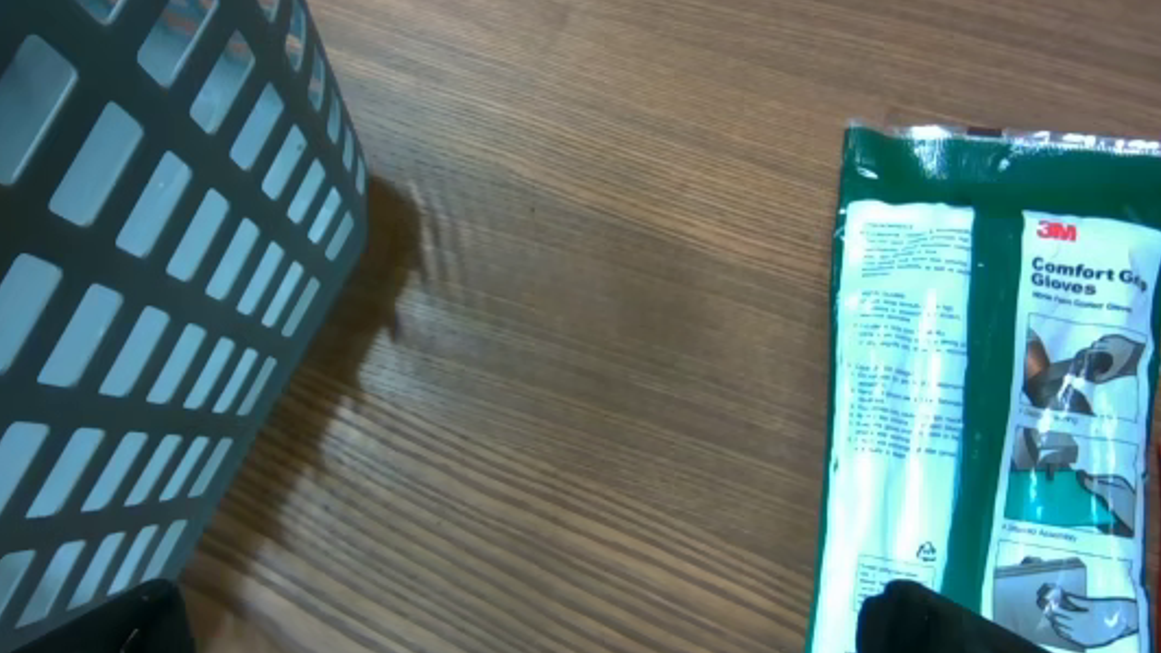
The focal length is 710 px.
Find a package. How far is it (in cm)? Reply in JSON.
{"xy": [1007, 228], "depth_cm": 30.4}
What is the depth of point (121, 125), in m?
0.151
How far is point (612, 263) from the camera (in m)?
0.336
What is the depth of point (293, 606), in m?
0.319
